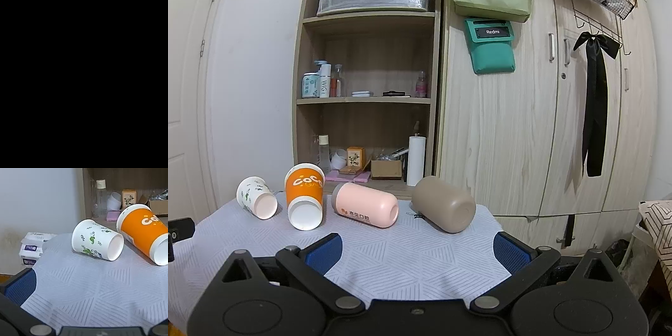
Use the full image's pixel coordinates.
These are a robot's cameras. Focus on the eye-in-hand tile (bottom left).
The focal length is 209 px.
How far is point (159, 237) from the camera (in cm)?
34.9
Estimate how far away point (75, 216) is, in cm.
118.0
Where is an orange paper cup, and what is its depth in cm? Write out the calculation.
Location: (147, 234)
Edge pixels: (136, 248), (161, 221)
Apparent size = √((161 - 136)² + (248 - 221)²) = 37 px
True size ≈ 6.9 cm
Distance = focal length × true size / apparent size = 209 × 6.9 / 37 = 39.0 cm
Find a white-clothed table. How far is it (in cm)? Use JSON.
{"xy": [98, 295], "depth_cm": 29.4}
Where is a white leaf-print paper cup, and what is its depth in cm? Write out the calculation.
Location: (96, 239)
Edge pixels: (72, 233), (123, 246)
Apparent size = √((123 - 72)² + (246 - 233)²) = 53 px
True size ≈ 10.0 cm
Distance = focal length × true size / apparent size = 209 × 10.0 / 53 = 39.4 cm
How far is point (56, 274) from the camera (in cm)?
35.2
